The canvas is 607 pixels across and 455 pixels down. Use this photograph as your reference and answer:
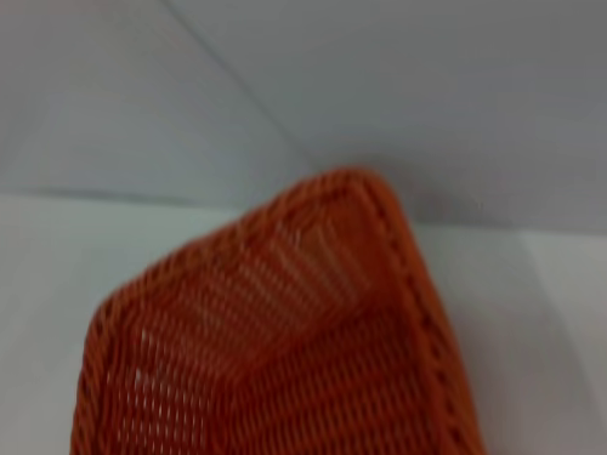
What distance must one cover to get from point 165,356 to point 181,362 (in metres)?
0.012

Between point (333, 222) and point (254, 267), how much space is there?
5.9 centimetres

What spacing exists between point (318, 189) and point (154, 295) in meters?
0.127

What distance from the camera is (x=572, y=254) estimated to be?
42.0 cm

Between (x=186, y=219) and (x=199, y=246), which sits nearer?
(x=199, y=246)

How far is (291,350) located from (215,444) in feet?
0.248

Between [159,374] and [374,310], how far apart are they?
0.467 ft

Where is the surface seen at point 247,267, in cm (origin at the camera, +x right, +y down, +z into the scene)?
(-3.4, 2.4, 44.6)

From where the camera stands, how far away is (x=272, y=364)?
18.90 inches

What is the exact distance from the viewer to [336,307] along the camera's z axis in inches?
18.30

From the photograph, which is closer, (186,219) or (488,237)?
(488,237)

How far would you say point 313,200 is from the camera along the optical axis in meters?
0.413

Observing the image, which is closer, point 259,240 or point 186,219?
point 259,240

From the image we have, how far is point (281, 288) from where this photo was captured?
46.0 cm

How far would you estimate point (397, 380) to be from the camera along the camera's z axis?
41.7cm

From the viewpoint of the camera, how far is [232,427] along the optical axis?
0.469 m

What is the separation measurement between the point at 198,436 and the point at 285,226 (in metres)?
0.149

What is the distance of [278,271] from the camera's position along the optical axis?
45.1 cm

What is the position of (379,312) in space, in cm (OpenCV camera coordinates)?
(4.7, 5.2, 45.2)

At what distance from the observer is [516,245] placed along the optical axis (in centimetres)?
44.3

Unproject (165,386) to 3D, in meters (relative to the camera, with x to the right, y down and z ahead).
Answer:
(-0.087, 0.101, 0.468)
